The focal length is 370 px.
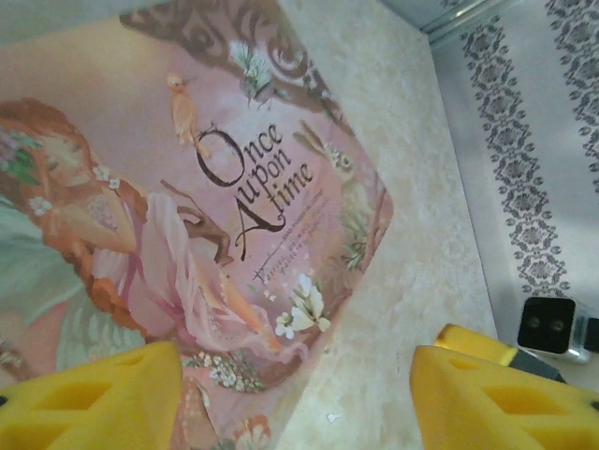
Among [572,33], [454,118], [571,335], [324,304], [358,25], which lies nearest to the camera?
[324,304]

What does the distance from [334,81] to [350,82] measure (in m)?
0.033

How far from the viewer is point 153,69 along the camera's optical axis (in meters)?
0.152

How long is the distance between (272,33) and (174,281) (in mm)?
156

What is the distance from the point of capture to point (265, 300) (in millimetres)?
173

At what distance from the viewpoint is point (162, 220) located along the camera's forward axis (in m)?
0.143

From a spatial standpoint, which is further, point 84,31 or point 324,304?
point 324,304

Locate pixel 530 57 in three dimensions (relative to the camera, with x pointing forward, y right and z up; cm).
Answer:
(61.7, 40.2, 28.9)

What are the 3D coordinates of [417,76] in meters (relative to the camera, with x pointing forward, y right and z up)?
(0.595, 0.202, 0.246)

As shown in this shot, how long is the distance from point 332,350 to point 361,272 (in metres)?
0.123

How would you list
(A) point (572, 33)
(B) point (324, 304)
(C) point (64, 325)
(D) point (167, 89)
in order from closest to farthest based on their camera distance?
(C) point (64, 325) → (D) point (167, 89) → (B) point (324, 304) → (A) point (572, 33)

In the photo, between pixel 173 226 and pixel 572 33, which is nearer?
pixel 173 226

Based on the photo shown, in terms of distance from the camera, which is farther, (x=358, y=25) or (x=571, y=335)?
(x=358, y=25)

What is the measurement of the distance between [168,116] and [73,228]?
61mm

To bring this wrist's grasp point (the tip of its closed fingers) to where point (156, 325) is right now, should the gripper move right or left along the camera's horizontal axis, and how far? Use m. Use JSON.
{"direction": "left", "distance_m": 0.050}

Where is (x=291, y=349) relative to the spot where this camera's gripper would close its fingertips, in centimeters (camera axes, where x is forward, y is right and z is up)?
(8.4, -0.2, -2.4)

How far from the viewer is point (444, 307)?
494mm

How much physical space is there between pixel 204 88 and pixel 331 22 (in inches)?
13.07

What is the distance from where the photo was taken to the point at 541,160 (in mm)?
616

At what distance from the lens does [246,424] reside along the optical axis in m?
0.151

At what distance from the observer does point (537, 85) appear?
613mm

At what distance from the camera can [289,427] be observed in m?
0.272

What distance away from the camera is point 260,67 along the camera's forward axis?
0.201m

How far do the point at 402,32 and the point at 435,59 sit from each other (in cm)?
17.3

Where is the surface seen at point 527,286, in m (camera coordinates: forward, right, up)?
(0.639, 0.410, -0.102)

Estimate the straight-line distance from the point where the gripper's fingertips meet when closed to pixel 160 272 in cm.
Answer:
7.0

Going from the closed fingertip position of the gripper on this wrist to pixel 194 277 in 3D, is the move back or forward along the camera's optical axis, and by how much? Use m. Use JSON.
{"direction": "forward", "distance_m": 0.055}
